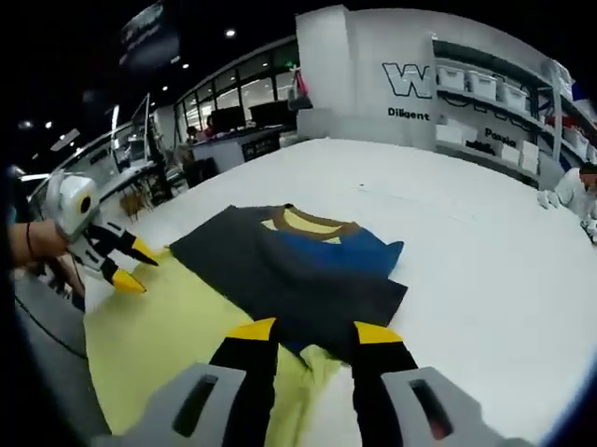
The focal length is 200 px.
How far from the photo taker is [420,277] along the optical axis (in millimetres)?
195

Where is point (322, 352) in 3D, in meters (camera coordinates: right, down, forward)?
(0.010, 0.096, 0.137)

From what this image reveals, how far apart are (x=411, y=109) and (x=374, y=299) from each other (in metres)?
2.58

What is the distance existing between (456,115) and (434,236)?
2437 millimetres

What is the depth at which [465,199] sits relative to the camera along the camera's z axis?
342 millimetres

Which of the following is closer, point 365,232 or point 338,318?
point 338,318

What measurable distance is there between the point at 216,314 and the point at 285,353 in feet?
0.28

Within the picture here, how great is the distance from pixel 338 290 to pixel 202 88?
19.424 ft

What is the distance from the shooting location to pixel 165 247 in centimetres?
26.3

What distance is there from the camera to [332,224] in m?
0.29

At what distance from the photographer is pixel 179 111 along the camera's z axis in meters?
4.14

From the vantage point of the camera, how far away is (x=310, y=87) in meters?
2.03

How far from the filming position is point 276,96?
3014mm

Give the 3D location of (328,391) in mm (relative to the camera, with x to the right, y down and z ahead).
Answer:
(14, 120, 113)

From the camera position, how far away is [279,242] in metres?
0.26

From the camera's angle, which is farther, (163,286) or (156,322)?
(163,286)

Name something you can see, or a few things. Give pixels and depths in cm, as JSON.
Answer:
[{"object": "template", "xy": [159, 336], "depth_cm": 14.4}]

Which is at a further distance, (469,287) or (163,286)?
(163,286)
